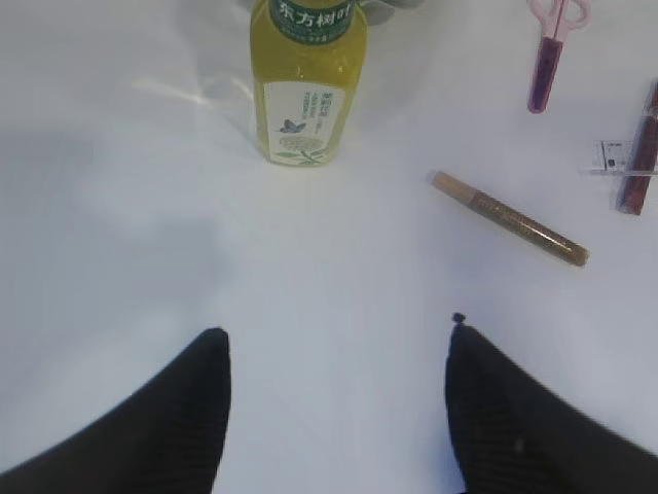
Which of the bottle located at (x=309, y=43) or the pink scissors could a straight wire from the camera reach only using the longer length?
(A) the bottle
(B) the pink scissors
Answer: (B) the pink scissors
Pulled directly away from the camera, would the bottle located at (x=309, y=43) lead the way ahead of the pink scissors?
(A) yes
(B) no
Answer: (B) no
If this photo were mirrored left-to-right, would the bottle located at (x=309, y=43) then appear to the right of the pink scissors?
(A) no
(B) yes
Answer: (B) yes
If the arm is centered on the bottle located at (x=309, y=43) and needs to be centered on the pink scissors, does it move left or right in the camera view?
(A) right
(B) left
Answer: (A) right
